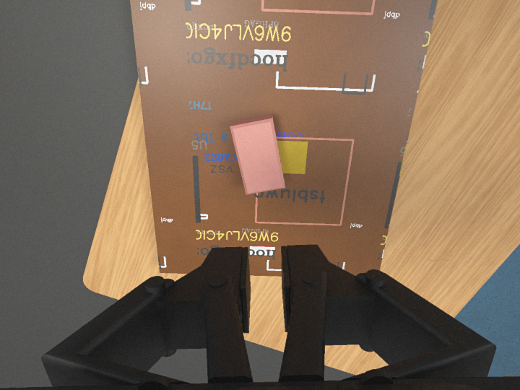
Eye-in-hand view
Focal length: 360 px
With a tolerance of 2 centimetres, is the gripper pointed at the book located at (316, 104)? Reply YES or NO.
NO
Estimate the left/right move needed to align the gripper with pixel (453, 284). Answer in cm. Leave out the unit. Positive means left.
-14.9
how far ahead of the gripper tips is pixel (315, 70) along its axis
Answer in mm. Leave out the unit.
128
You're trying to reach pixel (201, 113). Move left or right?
left
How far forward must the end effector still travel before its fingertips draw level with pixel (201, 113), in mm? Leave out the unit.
128
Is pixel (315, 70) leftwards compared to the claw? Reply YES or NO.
NO
